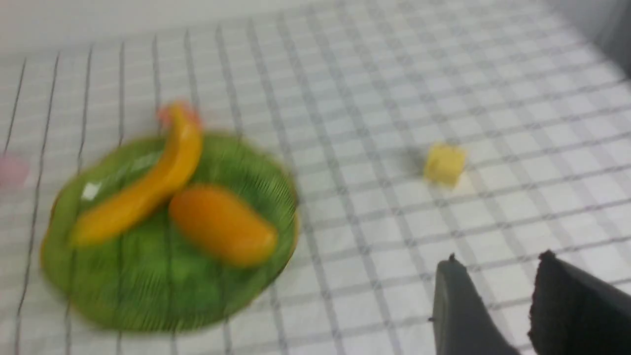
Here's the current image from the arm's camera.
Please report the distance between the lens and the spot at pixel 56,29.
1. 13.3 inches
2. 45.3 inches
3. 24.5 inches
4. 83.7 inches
3. 24.5 inches
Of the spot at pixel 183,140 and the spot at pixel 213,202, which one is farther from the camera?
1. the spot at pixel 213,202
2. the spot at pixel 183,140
2. the spot at pixel 183,140
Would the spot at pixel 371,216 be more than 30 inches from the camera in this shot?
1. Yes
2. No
2. No
